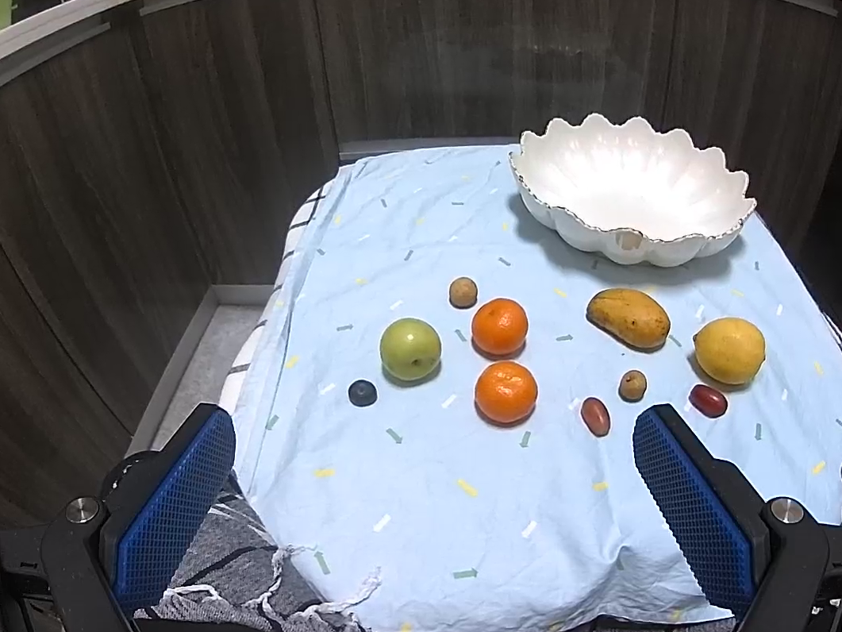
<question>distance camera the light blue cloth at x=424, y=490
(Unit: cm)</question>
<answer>Estimated at 30.5 cm.</answer>
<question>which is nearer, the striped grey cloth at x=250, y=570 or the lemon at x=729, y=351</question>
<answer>The striped grey cloth is nearer the lens.</answer>
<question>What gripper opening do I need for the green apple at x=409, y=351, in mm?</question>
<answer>The green apple at x=409, y=351: about 48 mm.</answer>
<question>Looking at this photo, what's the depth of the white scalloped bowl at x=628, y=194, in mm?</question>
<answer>Somewhere near 580 mm.</answer>
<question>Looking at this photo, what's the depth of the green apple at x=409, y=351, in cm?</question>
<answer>Close to 36.2 cm.</answer>
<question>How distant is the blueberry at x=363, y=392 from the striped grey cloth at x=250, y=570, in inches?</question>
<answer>Close to 6.6 in.</answer>
